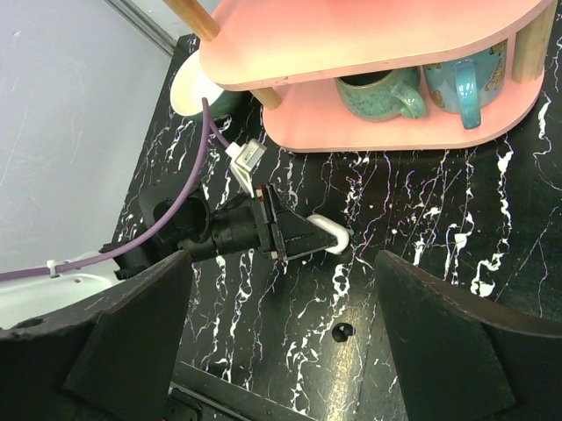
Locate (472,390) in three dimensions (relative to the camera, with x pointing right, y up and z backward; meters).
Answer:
(0.040, -0.037, -0.072)

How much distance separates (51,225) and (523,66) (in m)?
0.82

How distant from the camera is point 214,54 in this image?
44.0 centimetres

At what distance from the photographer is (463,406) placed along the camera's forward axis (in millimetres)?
76

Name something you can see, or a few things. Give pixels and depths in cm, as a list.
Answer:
- case [342,238]: 47.6 cm

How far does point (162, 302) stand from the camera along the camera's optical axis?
0.12 meters

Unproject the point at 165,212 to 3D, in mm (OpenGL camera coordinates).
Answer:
(-125, 2, -360)

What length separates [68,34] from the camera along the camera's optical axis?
0.68m

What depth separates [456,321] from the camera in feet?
0.26

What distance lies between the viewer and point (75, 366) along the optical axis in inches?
2.70

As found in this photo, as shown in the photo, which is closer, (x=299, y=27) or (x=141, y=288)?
(x=141, y=288)

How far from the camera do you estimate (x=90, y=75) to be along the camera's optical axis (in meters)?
0.72

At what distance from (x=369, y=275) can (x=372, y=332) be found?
72 mm

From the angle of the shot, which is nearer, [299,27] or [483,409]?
[483,409]

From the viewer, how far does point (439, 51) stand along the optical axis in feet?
0.95

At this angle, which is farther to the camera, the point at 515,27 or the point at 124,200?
the point at 124,200

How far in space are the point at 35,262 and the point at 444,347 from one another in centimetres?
79.0

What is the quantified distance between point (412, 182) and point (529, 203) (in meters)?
0.14
